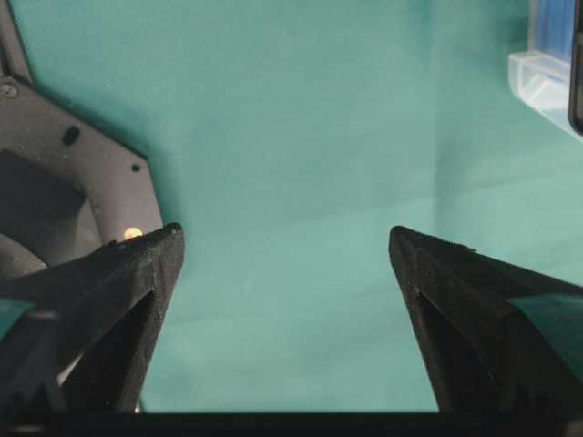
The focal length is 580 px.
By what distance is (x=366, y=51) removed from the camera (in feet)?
1.137

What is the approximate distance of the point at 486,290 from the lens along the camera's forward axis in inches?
4.25

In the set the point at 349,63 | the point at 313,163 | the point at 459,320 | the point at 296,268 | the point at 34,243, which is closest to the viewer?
the point at 459,320

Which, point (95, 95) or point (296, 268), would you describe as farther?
point (296, 268)

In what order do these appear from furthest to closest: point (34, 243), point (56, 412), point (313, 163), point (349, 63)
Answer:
point (313, 163), point (349, 63), point (34, 243), point (56, 412)

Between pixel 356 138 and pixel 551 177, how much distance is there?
0.145 meters

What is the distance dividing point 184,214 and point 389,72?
0.159 metres

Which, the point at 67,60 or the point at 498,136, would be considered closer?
the point at 67,60

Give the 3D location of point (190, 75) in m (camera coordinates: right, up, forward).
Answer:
(-0.054, 0.082, 0.342)

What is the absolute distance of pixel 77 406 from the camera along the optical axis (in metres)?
0.120

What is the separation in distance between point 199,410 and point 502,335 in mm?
405

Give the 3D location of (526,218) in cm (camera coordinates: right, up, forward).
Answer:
(17.5, -0.3, 41.5)

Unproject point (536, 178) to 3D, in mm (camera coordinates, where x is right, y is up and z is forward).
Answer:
(176, 25, 401)

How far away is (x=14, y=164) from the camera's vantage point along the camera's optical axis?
1.125ft

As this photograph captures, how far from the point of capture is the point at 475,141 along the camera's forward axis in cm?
38.2

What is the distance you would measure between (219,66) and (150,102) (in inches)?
1.82

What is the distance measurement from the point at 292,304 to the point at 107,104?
0.192m

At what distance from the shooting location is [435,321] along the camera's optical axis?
138 millimetres

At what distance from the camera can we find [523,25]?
1.151 ft

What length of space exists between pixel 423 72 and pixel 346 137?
0.200 ft

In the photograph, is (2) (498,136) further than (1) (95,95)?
Yes

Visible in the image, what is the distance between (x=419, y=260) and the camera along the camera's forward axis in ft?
0.460

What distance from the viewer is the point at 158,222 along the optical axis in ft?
1.187
